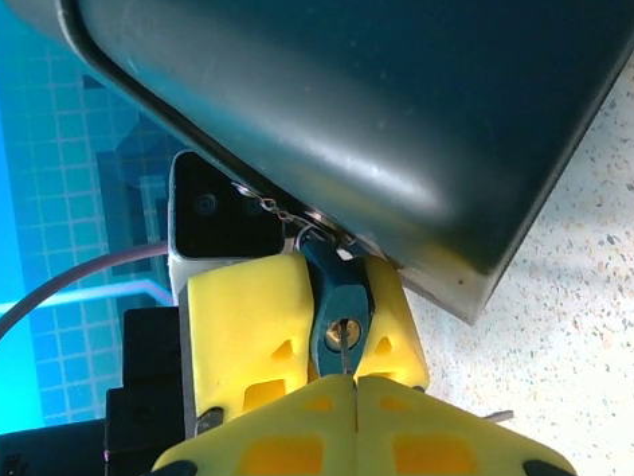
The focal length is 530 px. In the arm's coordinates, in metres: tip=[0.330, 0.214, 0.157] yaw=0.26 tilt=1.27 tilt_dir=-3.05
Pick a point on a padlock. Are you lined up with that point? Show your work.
Padlock: pixel (339, 299)
Going straight down, the gripper lands: right of the picture
Offset right in the picture ≈ -0.027 m
Offset up in the picture ≈ 0.006 m
Picture right, in the arm's axes = (cos(yaw), sin(yaw)) = (cos(0.26), sin(0.26)) = (0.966, 0.257)
Picture up, in the arm's axes = (-sin(yaw), cos(yaw)) = (-0.257, 0.966)
Move = offset right × picture right + offset up × picture up = -0.027 × (0.966, 0.257) + 0.006 × (-0.257, 0.966) = (-0.028, -0.001) m
New position = tip + move = (0.330, 0.214) + (-0.028, -0.001) = (0.302, 0.213) m
Distance to move = √((-0.028)² + (-0.001)²) = 0.028 m
Lined up (within 0.02 m)? 0.028 ≥ 0.02, so no
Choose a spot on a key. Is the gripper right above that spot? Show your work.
Key: pixel (344, 331)
Going straight down, the gripper lands: right of the picture
Offset right in the picture ≈ -0.028 m
Offset up in the picture ≈ -0.002 m
Picture right, in the arm's axes = (cos(yaw), sin(yaw)) = (cos(0.26), sin(0.26)) = (0.966, 0.257)
Picture up, in the arm's axes = (-sin(yaw), cos(yaw)) = (-0.257, 0.966)
Move = offset right × picture right + offset up × picture up = -0.028 × (0.966, 0.257) + (-0.002) × (-0.257, 0.966) = (-0.027, -0.009) m
New position = tip + move = (0.330, 0.214) + (-0.027, -0.009) = (0.303, 0.205) m
Distance to move = √((-0.027)² + (-0.009)²) = 0.028 m
Lined up (within 0.02 m)? 0.028 ≥ 0.02, so no
